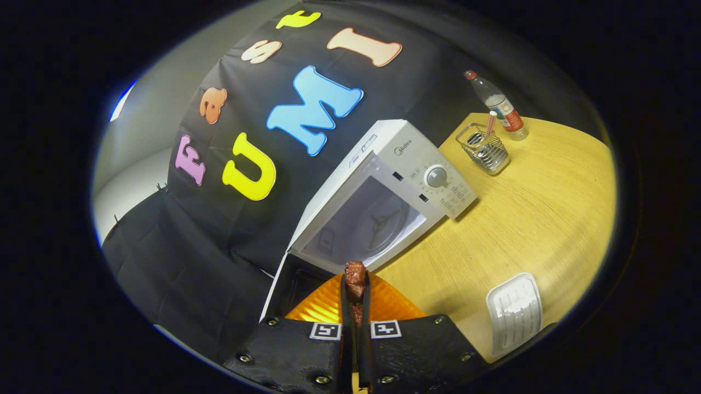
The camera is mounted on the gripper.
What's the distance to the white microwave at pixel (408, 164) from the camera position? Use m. 0.274 metres
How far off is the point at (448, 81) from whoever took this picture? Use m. 0.440 metres
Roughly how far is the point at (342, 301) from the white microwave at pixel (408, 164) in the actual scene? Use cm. 24.6 centimetres
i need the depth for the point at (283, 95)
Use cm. 56.7 centimetres
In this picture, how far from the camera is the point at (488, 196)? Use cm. 30.0 centimetres
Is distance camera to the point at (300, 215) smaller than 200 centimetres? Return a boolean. true
